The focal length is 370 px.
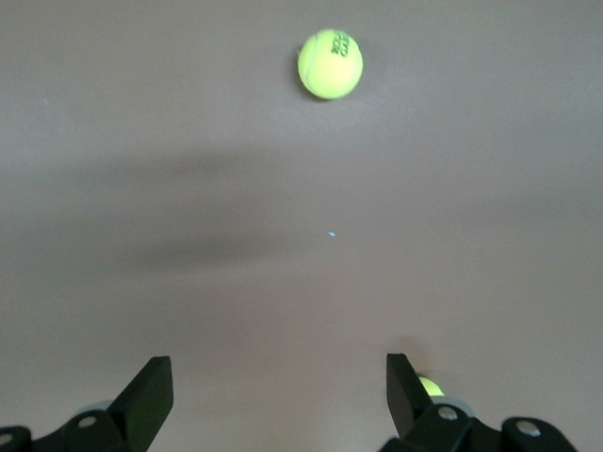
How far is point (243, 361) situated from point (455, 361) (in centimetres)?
31.0

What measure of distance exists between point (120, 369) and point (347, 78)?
476mm

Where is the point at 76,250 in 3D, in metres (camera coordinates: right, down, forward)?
(-0.283, 0.029, 0.451)

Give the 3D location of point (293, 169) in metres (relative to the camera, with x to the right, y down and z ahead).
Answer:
(-0.012, -0.070, 0.446)

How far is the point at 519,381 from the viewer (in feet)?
1.821

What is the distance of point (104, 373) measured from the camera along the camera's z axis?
49.8 cm

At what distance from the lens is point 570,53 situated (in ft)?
1.427

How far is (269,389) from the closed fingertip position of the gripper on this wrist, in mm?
403

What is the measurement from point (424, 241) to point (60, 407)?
1.814ft

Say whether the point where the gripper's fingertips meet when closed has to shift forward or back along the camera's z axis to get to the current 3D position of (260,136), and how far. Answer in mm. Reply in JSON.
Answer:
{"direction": "forward", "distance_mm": 269}

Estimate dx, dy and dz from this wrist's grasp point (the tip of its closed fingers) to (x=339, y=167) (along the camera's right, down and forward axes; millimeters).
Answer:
(55, -134, 285)

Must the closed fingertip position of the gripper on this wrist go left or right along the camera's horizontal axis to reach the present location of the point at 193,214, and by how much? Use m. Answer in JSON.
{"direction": "left", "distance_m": 0.125}

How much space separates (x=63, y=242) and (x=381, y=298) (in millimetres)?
414

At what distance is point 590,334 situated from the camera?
1.781 feet

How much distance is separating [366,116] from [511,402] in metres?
0.494

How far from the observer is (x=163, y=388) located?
0.140 metres

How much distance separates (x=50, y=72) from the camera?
0.398 meters

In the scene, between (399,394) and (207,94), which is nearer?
(399,394)

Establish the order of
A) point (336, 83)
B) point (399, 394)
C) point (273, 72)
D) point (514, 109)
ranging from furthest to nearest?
point (514, 109) → point (273, 72) → point (336, 83) → point (399, 394)

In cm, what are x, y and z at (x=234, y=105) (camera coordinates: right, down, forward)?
(-8.1, -14.1, 42.2)

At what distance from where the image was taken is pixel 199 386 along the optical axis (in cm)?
51.5

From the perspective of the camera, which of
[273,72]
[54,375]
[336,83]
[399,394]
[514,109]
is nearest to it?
[399,394]

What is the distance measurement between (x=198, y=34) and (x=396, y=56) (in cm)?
22.5

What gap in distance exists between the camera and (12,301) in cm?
46.1

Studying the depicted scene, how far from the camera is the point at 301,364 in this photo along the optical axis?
0.518 meters

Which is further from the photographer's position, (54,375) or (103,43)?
(54,375)
